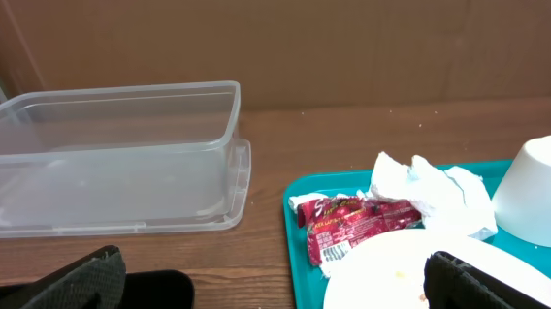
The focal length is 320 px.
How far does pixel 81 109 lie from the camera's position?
0.447 metres

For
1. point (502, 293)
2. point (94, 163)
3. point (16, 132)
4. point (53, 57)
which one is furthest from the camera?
point (53, 57)

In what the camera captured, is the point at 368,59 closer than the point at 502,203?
No

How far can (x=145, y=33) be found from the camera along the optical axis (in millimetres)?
554

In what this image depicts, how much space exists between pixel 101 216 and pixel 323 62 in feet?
1.418

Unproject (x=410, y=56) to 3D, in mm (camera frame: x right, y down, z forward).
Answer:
(246, -178, 568)

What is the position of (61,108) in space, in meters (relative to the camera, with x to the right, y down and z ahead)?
(-0.304, -0.066, 0.445)

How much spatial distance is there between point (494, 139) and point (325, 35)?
1.050 feet

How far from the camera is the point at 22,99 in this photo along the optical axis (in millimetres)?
431

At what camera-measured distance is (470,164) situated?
15.47 inches

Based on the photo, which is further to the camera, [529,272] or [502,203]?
[502,203]

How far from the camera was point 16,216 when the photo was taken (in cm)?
34.6

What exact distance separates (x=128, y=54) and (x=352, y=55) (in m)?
0.409

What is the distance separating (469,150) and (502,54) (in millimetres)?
245

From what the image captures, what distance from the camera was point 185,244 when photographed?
32.6 centimetres

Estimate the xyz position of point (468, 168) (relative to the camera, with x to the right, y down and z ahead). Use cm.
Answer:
(24.2, 1.7, 39.2)

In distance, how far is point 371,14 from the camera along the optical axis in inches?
20.87

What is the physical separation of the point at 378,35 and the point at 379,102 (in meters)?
0.128

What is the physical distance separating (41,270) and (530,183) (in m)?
0.470

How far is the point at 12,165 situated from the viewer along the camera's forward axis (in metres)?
0.302

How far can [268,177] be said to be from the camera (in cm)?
42.3

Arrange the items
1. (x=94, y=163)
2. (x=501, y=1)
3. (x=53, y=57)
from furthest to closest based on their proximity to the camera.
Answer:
(x=53, y=57) > (x=501, y=1) > (x=94, y=163)

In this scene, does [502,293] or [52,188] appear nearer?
[502,293]
